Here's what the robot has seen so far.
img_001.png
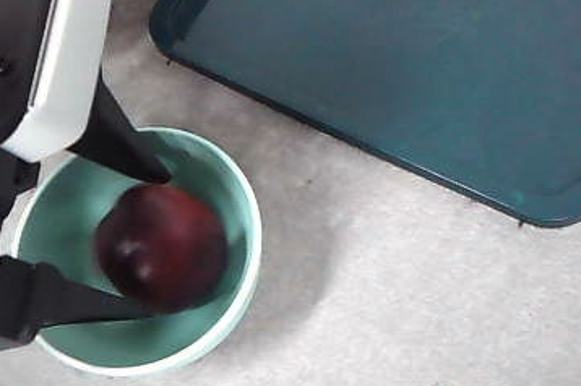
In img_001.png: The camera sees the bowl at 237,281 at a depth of 34.4 centimeters.
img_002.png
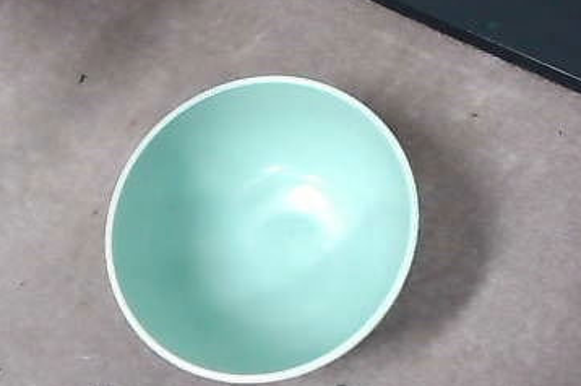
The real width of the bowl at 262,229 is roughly 12.4 centimeters.
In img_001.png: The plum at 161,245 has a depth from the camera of 32.1 centimeters.
